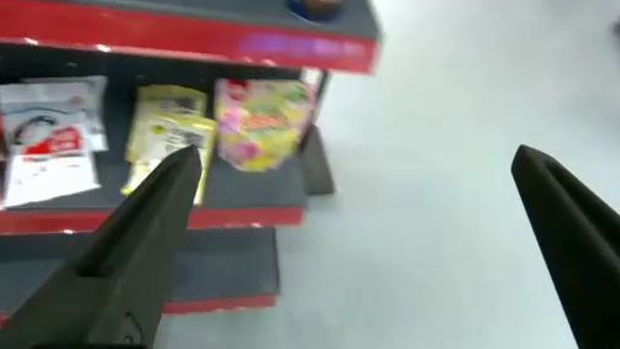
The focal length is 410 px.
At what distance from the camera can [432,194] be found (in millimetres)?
1559

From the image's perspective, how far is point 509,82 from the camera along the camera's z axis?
6.750 ft

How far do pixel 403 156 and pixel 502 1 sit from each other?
1509 mm

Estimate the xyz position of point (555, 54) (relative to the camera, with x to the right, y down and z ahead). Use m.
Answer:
(1.429, -0.696, 2.300)

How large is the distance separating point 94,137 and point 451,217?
1.232 metres

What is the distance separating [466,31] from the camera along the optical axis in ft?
7.133

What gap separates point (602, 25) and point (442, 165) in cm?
197.6

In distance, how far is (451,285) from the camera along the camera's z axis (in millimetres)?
1373

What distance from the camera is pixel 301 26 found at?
1.457 feet

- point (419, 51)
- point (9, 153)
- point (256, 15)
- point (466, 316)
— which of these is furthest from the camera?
point (419, 51)

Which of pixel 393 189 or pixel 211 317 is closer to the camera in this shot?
pixel 211 317

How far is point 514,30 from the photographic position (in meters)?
2.310

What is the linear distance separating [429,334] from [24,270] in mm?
1134

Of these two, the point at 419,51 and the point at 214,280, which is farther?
the point at 419,51

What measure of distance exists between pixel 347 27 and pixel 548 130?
74.21 inches

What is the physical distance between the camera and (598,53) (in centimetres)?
244.8

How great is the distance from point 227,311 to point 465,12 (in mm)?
2038

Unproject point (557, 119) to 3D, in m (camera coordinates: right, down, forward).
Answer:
(1.270, -0.283, 2.023)

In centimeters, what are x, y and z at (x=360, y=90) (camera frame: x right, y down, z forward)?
(22.2, -35.9, 174.5)

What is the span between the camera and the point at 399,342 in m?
1.233

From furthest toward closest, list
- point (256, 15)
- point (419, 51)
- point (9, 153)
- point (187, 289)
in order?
point (419, 51) > point (187, 289) > point (9, 153) > point (256, 15)

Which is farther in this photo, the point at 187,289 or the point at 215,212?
the point at 187,289

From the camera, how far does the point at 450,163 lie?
5.462 ft
